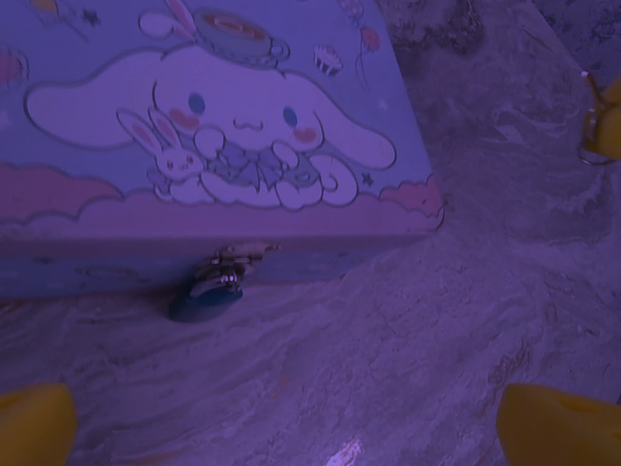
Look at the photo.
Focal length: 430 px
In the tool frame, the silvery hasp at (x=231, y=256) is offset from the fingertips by 0.6 inches left, 0.3 inches up and 2.3 inches forward.
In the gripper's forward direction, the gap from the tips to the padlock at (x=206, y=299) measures 2.7 inches.
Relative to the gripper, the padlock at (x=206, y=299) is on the left.
